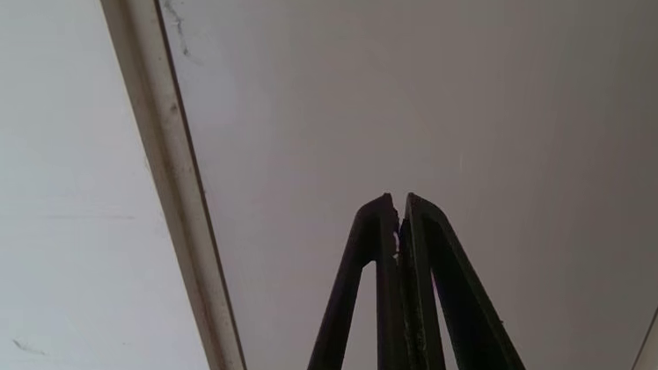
the surface at (643, 91) depth value = 50.6 centimetres
further back: the surface at (245, 204) or the surface at (449, 104) = The surface at (245, 204)
depth reading for the surface at (251, 145) = 56.9 centimetres
range the surface at (490, 99) to the surface at (245, 204) = 26.8 centimetres
sensor-to-surface at (247, 46) distance = 51.5 centimetres
camera depth of the surface at (490, 99) = 52.3 centimetres
the surface at (187, 117) depth from viewpoint = 55.8 centimetres
